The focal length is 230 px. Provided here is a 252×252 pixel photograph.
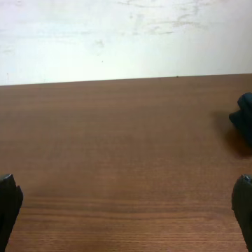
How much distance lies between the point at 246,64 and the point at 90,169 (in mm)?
491

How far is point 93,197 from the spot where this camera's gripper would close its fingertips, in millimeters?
219

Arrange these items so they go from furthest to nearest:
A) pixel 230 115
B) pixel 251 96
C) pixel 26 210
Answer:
pixel 230 115, pixel 251 96, pixel 26 210

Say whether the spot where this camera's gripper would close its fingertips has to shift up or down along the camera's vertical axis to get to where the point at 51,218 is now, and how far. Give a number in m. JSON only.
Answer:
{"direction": "down", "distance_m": 0.080}

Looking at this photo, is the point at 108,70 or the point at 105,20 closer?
the point at 105,20

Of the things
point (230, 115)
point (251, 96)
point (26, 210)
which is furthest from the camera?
point (230, 115)

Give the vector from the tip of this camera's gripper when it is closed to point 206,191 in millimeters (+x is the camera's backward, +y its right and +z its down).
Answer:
(-203, 105, 51)

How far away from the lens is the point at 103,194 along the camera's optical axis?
0.304m

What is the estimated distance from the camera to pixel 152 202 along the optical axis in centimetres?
28.8

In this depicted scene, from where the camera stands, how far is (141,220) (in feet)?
0.883

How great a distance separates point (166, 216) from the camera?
0.893ft

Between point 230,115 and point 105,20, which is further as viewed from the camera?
point 105,20

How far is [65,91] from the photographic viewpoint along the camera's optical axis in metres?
0.577

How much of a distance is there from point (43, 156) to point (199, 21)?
453 millimetres

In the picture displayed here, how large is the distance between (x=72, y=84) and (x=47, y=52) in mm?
99

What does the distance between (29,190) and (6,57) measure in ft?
1.385

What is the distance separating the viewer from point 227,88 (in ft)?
1.754

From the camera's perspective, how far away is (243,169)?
0.324 meters

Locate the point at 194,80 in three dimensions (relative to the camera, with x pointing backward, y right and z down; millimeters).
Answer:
(-579, 176, -115)

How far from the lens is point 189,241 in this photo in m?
0.245

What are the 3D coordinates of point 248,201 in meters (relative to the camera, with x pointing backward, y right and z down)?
(-0.085, 0.046, 0.028)

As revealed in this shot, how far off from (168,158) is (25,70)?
0.468 metres

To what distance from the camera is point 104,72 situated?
60.6 cm

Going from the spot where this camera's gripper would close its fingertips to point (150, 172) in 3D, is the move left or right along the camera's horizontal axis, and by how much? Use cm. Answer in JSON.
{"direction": "right", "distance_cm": 3.7}

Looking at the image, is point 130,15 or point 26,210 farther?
point 130,15

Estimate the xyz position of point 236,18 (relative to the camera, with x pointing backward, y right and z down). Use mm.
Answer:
(-521, 257, -249)

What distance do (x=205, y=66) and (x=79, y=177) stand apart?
0.441 m
